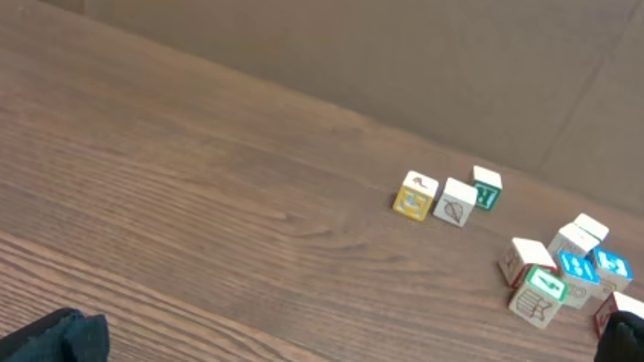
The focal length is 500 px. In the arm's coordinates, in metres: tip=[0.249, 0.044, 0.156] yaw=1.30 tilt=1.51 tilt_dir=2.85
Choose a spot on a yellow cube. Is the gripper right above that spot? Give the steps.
Yellow cube: at (417, 192)
Going straight down, the gripper lands: below the picture
Error right in the picture ≈ 0.123 m
Error up in the picture ≈ 0.310 m
Picture right, in the arm's axes = (cos(yaw), sin(yaw)) = (cos(1.30), sin(1.30)) = (0.267, 0.964)
Picture up, in the arm's axes = (-sin(yaw), cos(yaw)) = (-0.964, 0.267)
Move = error right × picture right + error up × picture up = 0.123 × (0.267, 0.964) + 0.310 × (-0.964, 0.267) = (-0.266, 0.201) m
Goal = tip + move = (0.249, 0.044) + (-0.266, 0.201) = (-0.017, 0.245) m
Distance to move = √((-0.266)² + 0.201²) = 0.333 m
Lined up (within 0.02 m)? 0.333 ≥ 0.02, so no
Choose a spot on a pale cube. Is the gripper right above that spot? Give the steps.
Pale cube: at (542, 291)
Going straight down, the gripper lands: below the picture
Error right in the picture ≈ 0.206 m
Error up in the picture ≈ 0.207 m
Picture right, in the arm's axes = (cos(yaw), sin(yaw)) = (cos(1.30), sin(1.30)) = (0.267, 0.964)
Picture up, in the arm's axes = (-sin(yaw), cos(yaw)) = (-0.964, 0.267)
Move = error right × picture right + error up × picture up = 0.206 × (0.267, 0.964) + 0.207 × (-0.964, 0.267) = (-0.145, 0.254) m
Goal = tip + move = (0.249, 0.044) + (-0.145, 0.254) = (0.104, 0.298) m
Distance to move = √((-0.145)² + 0.254²) = 0.292 m
Lined up (within 0.02 m)? 0.292 ≥ 0.02, so no
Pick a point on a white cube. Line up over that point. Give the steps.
White cube: at (459, 198)
Going straight down, the gripper lands: below the picture
Error right in the picture ≈ 0.163 m
Error up in the picture ≈ 0.314 m
Picture right, in the arm's axes = (cos(yaw), sin(yaw)) = (cos(1.30), sin(1.30)) = (0.267, 0.964)
Picture up, in the arm's axes = (-sin(yaw), cos(yaw)) = (-0.964, 0.267)
Move = error right × picture right + error up × picture up = 0.163 × (0.267, 0.964) + 0.314 × (-0.964, 0.267) = (-0.259, 0.241) m
Goal = tip + move = (0.249, 0.044) + (-0.259, 0.241) = (-0.010, 0.285) m
Distance to move = √((-0.259)² + 0.241²) = 0.354 m
Already lined up (within 0.02 m)? 0.354 ≥ 0.02, so no
